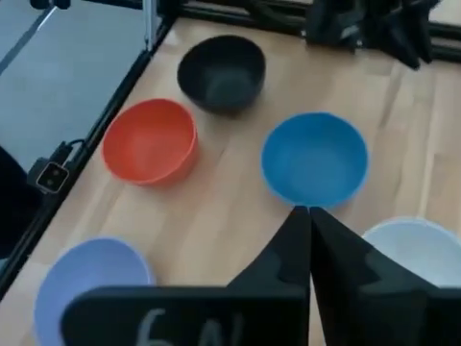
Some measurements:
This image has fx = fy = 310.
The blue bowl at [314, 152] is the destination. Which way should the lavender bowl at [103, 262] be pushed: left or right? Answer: right
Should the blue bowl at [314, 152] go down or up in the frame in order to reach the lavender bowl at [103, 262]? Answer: down
